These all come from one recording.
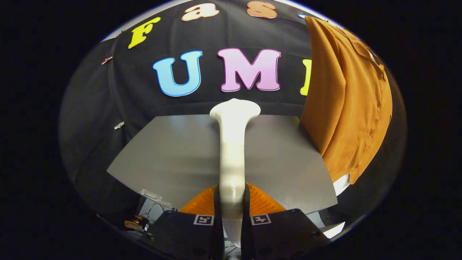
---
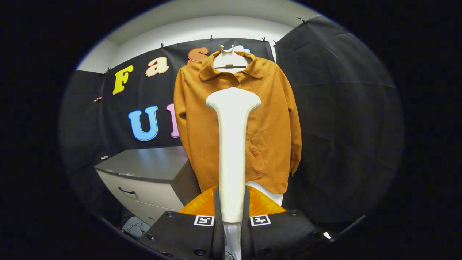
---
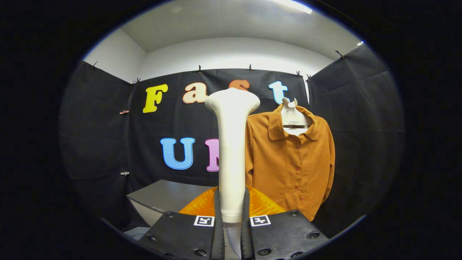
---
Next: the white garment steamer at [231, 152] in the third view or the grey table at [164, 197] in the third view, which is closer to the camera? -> white garment steamer
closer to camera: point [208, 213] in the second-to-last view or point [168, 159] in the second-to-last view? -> point [208, 213] in the second-to-last view
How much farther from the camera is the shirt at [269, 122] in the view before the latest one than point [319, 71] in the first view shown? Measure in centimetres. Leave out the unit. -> 24.0
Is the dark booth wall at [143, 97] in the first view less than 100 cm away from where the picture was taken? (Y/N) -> Y
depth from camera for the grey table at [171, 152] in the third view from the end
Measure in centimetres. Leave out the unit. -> 24.9
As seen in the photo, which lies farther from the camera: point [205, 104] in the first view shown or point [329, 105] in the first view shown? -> point [205, 104] in the first view shown
